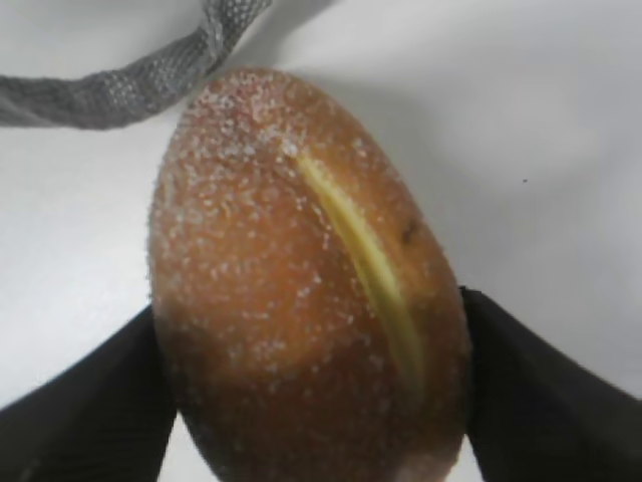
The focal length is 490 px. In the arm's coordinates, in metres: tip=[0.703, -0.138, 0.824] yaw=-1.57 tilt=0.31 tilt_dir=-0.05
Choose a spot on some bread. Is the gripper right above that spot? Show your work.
Bread: pixel (301, 281)
Spot straight below the gripper: (318, 326)
Gap right in the picture: about -0.004 m
Gap up in the picture: about 0.019 m
Picture right, in the arm's axes = (cos(yaw), sin(yaw)) = (cos(-1.57), sin(-1.57)) = (0.001, -1.000)
Picture up, in the arm's axes = (-sin(yaw), cos(yaw)) = (1.000, 0.001)
Move = gap right * picture right + gap up * picture up = -0.004 * (0.001, -1.000) + 0.019 * (1.000, 0.001) = (0.019, 0.004) m
Goal = tip + move = (0.703, -0.138) + (0.019, 0.004) = (0.722, -0.134) m
Length of the move = sqrt(0.019^2 + 0.004^2) = 0.019 m
Lined up (within 0.02 m)? 0.019 < 0.02, so yes
